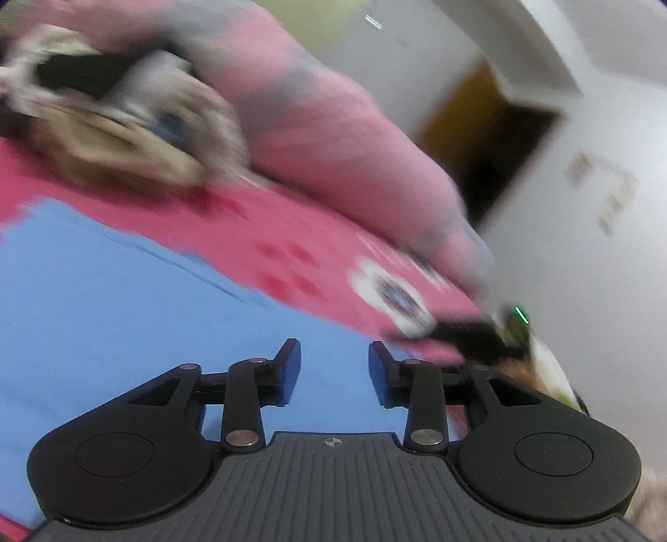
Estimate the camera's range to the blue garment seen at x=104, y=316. 0.18 meters
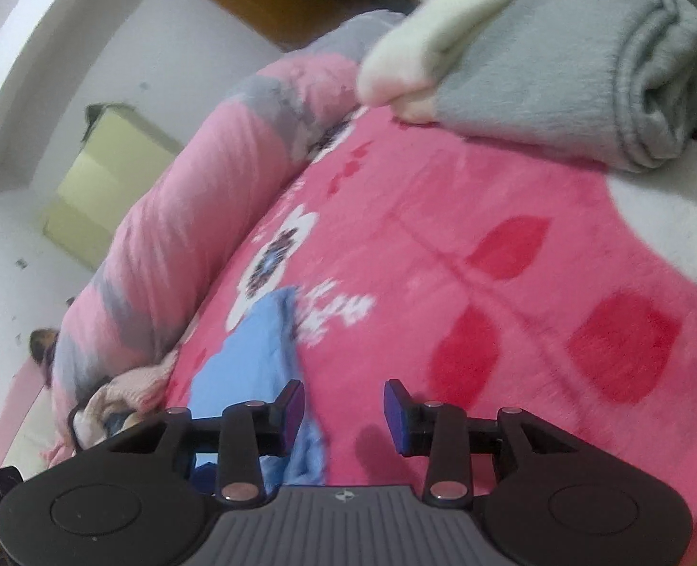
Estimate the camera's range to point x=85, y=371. 0.75 meters
